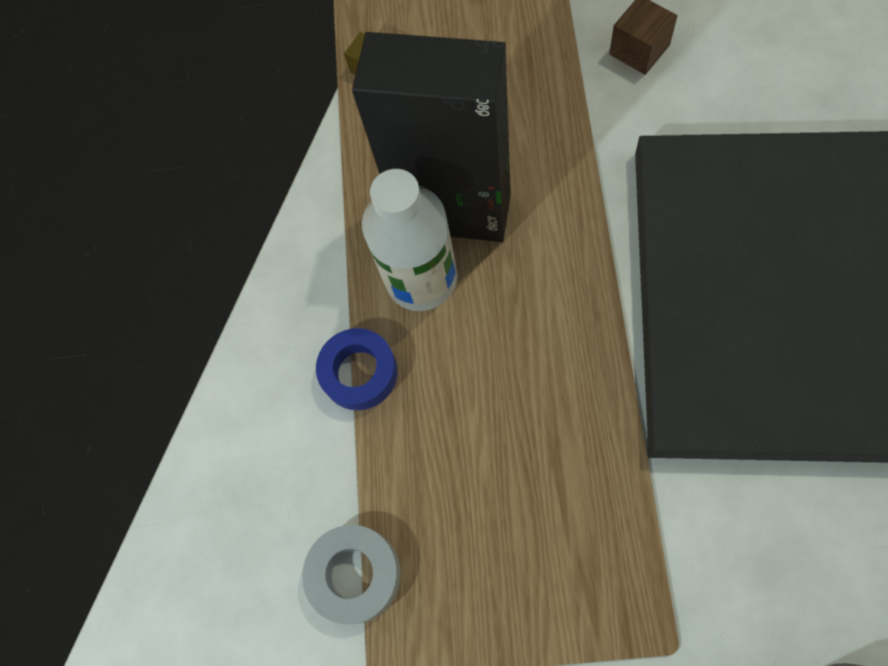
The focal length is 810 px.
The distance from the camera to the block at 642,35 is 63.3 centimeters.
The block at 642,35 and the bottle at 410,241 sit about 27.6 centimeters from each other.
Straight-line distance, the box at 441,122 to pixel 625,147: 22.0 centimeters.
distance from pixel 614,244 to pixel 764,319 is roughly 12.3 centimeters
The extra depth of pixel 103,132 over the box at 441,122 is 110.2 centimeters.
